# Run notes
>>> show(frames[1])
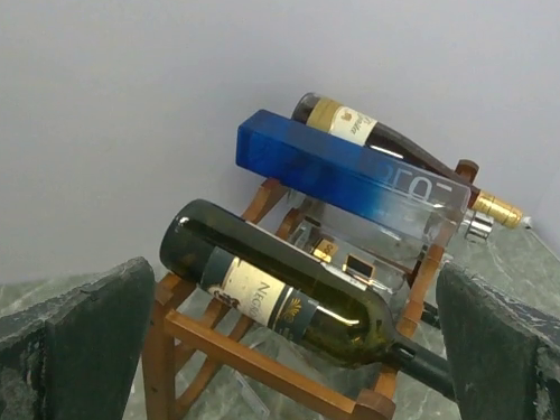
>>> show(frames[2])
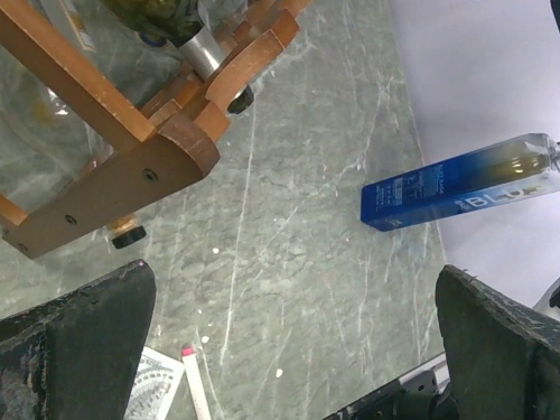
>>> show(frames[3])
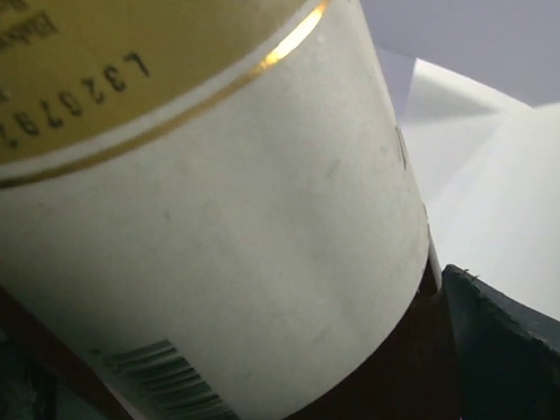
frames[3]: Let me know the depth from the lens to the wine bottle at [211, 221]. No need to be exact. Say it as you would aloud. Six centimetres
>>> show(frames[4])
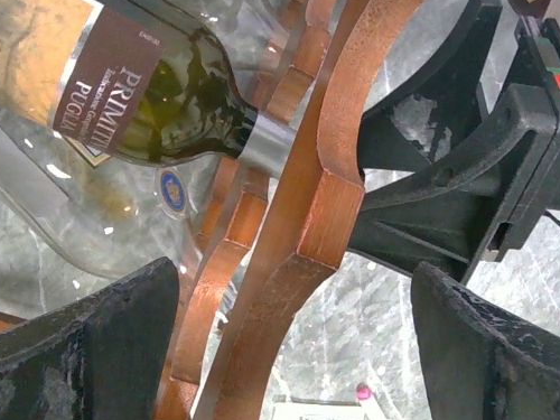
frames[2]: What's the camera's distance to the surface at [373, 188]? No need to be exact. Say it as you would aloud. Seventy-two centimetres
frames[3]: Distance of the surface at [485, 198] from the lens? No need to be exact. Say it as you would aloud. One hundred six centimetres
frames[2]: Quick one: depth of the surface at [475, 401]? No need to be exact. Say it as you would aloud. Eleven centimetres
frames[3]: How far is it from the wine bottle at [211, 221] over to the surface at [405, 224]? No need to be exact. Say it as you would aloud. Four centimetres
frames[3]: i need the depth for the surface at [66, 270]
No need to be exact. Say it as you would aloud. Seven centimetres
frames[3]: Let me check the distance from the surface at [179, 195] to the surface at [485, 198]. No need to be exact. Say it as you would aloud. One hundred eleven centimetres
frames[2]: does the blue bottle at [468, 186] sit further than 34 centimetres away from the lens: Yes
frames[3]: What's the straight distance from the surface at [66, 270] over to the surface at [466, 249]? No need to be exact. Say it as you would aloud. One hundred ten centimetres
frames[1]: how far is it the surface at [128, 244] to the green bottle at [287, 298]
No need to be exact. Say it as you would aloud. Forty-five centimetres
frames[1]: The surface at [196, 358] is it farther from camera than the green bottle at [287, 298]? Yes
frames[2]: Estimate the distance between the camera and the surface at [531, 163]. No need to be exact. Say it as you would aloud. Fifty-four centimetres
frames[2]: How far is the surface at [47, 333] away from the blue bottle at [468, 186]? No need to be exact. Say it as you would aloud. Fifty-eight centimetres
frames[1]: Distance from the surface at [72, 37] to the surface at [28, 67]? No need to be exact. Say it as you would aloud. Six centimetres
